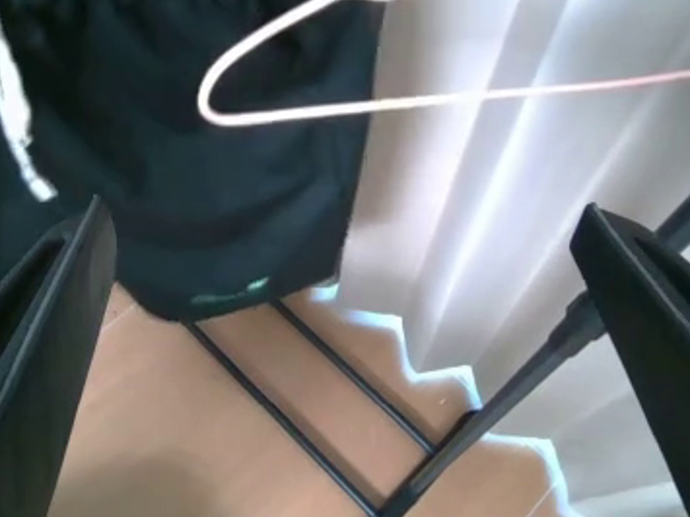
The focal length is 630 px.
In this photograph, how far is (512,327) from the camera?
1.038 metres

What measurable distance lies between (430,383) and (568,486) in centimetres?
30.9

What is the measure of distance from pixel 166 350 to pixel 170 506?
30.5cm

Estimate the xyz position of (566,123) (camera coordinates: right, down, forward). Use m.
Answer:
(0.224, -0.137, 0.652)

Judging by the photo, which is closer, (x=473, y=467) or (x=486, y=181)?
(x=486, y=181)

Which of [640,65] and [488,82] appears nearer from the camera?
[640,65]

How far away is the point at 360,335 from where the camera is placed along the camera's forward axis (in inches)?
52.15

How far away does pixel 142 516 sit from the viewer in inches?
43.20

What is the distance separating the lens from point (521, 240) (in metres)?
0.846

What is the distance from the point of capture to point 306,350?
1.299 metres

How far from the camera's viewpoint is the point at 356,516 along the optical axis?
1.143 meters

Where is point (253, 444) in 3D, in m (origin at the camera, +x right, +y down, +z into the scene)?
(-0.177, 0.357, 1.187)

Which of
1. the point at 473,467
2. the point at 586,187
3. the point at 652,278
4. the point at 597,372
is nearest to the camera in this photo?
the point at 652,278

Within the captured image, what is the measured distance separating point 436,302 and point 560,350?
54.4 centimetres

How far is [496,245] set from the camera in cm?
85.5

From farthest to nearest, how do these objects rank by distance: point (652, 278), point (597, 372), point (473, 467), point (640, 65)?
point (473, 467) → point (597, 372) → point (640, 65) → point (652, 278)

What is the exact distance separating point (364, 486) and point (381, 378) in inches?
8.56

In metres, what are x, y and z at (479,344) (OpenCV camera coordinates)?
(0.241, 0.159, 1.157)

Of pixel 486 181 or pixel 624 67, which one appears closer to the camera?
pixel 624 67

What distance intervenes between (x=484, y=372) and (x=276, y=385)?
40.5 centimetres

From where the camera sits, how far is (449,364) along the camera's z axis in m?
1.233

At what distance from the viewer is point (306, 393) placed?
4.106 feet

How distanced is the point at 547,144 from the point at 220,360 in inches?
32.00
